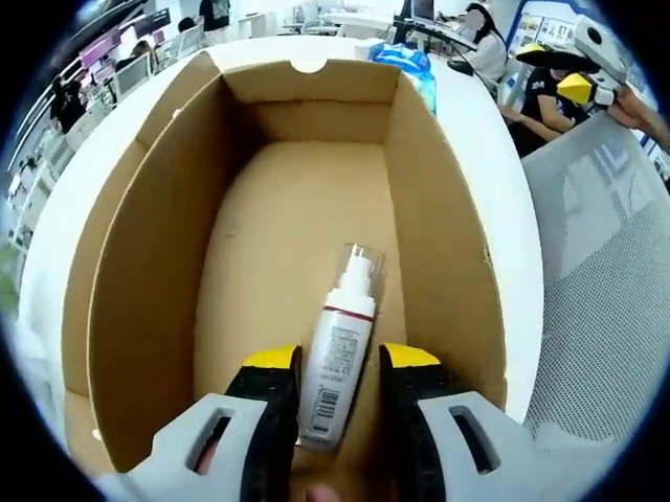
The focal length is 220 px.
<question>The surface at (367, 415) is how far from the surface at (175, 207), in inches? No need to be exact. Number only.</question>
<answer>7</answer>
<question>how far between the surface at (210, 118) and the surface at (349, 315)
Use inches. No need to be exact. Number only.</question>
<answer>7</answer>
<question>Camera-to-surface at (367, 415) range, in inches? No need to be exact. Number only.</question>
<answer>4</answer>
